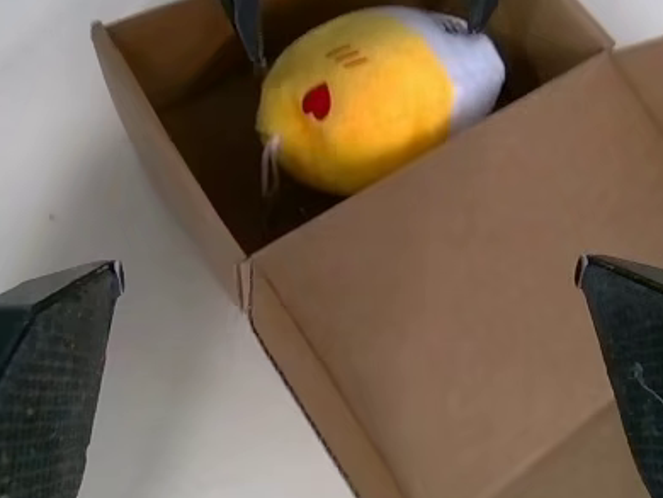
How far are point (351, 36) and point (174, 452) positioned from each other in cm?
14.8

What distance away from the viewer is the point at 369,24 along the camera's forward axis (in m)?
0.220

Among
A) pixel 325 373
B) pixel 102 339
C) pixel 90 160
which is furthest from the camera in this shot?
pixel 90 160

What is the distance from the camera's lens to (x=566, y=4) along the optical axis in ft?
0.749

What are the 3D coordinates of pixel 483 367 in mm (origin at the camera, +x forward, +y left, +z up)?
(200, -45, -35)

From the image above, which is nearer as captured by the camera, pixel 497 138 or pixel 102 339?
pixel 102 339

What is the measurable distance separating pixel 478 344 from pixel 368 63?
0.094 m

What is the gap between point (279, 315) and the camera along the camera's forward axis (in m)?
0.183

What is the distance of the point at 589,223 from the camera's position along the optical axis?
0.712 feet

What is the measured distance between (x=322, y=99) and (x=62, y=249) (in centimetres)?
11.1

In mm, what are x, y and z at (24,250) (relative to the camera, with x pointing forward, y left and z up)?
(241, 112, -1)

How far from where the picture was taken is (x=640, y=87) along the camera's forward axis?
228mm

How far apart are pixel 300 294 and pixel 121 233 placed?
9.1 cm

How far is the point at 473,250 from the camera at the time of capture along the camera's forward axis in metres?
0.203

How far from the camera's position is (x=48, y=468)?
0.074 m

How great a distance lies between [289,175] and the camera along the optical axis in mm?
230

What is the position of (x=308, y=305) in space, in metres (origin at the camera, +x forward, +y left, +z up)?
(0.186, 0.007, -0.015)

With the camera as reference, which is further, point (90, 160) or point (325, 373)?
point (90, 160)

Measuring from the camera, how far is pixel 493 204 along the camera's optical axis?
207mm

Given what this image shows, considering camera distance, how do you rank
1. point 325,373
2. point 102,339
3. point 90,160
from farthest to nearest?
point 90,160, point 325,373, point 102,339

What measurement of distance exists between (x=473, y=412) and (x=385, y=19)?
13.0cm

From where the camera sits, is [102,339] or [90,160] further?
[90,160]

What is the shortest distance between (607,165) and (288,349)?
125mm
